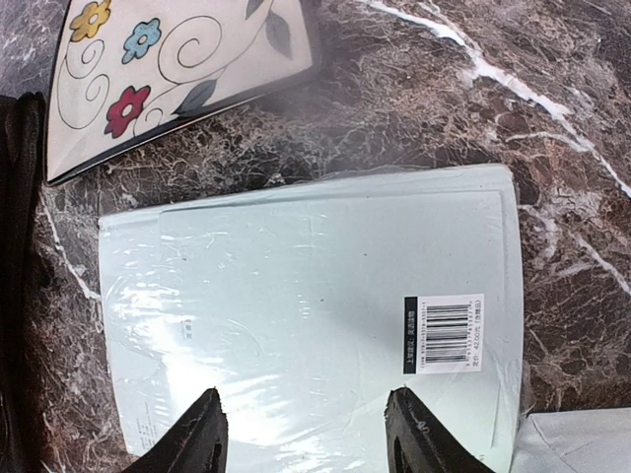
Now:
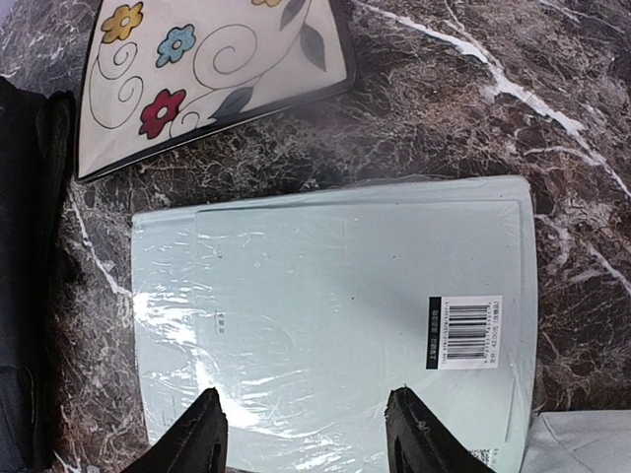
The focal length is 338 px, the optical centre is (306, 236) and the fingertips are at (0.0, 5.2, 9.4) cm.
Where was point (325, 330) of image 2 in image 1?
[295, 334]
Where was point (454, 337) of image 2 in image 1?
[432, 339]
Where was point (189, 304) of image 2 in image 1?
[156, 308]
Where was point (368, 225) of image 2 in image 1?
[336, 221]
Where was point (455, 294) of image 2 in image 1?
[433, 293]
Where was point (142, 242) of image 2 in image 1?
[109, 246]
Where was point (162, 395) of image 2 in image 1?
[135, 402]
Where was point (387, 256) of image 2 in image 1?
[358, 254]
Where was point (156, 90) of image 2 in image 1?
[121, 87]
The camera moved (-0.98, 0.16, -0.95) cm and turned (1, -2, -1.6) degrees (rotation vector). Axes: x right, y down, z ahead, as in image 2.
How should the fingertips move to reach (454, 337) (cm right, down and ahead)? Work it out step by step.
Match in image 1: (432, 339)
Lens distortion: too large to triangulate
Depth ~ 13.2 cm
Right of the camera ~ 6.4 cm
Down from the camera ~ 4.3 cm
Offset = (right, down, depth) - fingertips = (6.4, 4.3, 13.2) - (0.0, 5.2, 9.4) = (6.4, -0.9, 3.8) cm
Is that point where the fingertips would close? no
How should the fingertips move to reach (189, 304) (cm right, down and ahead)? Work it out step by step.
Match in image 1: (156, 308)
Lens distortion: too large to triangulate
Depth ~ 17.0 cm
Right of the camera ~ -6.2 cm
Down from the camera ~ 3.6 cm
Offset = (right, down, depth) - fingertips = (-6.2, 3.6, 17.0) - (0.0, 5.2, 9.4) = (-6.2, -1.6, 7.6) cm
Is that point where the fingertips would close? no
